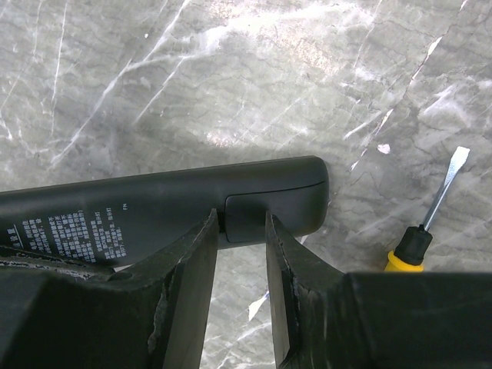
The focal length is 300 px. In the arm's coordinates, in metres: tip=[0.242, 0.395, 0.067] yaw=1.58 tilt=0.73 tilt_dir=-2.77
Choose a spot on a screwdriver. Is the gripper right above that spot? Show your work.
Screwdriver: at (407, 257)
Spot straight below the gripper: (242, 218)
Offset right in the image ≈ 0.083 m
Offset up in the image ≈ -0.025 m
Image right, in the arm's axes = (cos(yaw), sin(yaw)) = (cos(1.58), sin(1.58)) = (-0.009, 1.000)
Image up, in the arm's axes = (-sin(yaw), cos(yaw)) = (-1.000, -0.009)
Move = offset right × image right + offset up × image up = 0.083 × (-0.009, 1.000) + (-0.025) × (-1.000, -0.009) = (0.024, 0.083) m
New position = tip + move = (0.242, 0.395) + (0.024, 0.083) = (0.266, 0.478) m
Length of the move = √(0.024² + 0.083²) = 0.086 m
Lined up (within 0.02 m)? 0.086 ≥ 0.02, so no
